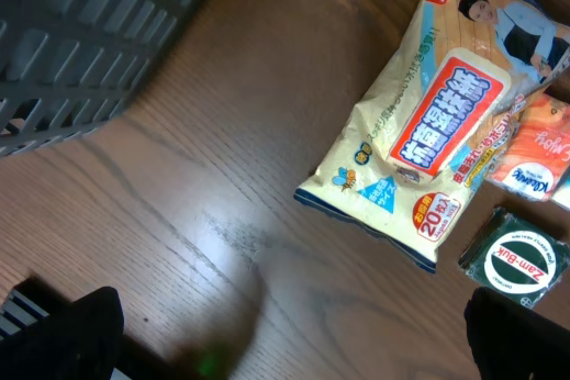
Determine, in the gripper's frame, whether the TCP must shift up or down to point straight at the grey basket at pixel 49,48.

In the end effector's frame, pointing straight at the grey basket at pixel 49,48 requires the gripper to move up.

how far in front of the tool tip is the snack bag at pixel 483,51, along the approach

Around 7.2 in forward.

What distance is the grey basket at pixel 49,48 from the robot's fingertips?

It measures 6.5 in.

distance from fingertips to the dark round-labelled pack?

About 10.6 in.

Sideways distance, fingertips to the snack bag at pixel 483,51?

From here, 5.2 in to the right.

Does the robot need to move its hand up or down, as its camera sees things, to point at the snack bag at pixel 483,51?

It has to go up to point at the snack bag at pixel 483,51.

